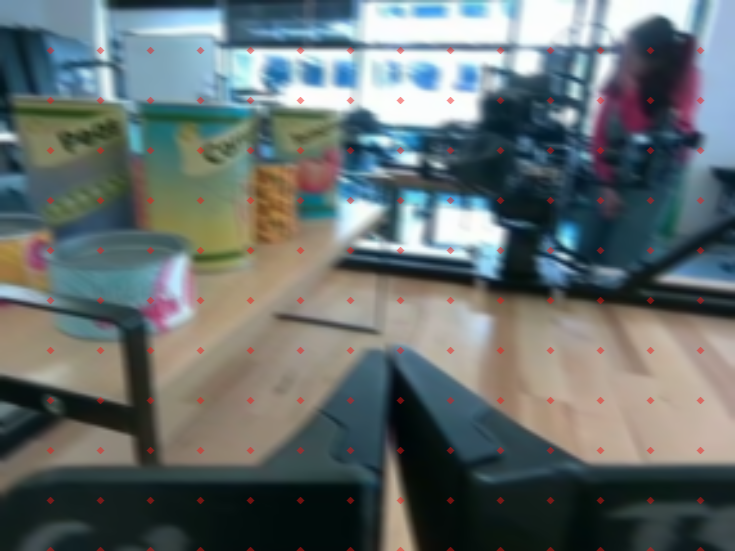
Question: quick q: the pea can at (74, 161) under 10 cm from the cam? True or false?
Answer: false

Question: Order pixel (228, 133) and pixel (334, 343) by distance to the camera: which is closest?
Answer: pixel (228, 133)

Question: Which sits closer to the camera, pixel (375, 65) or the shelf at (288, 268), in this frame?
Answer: shelf at (288, 268)

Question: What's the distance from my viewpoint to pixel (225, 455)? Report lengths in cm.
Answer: 36.0

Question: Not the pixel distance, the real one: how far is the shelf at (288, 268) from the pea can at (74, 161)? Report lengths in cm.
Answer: 14.3

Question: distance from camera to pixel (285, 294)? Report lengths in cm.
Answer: 28.5

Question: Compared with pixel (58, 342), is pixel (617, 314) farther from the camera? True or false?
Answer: true

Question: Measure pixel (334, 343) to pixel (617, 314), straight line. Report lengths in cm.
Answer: 39.2

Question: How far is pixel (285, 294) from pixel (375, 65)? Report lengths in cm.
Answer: 371.3

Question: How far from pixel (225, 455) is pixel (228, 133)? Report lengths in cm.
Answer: 23.1

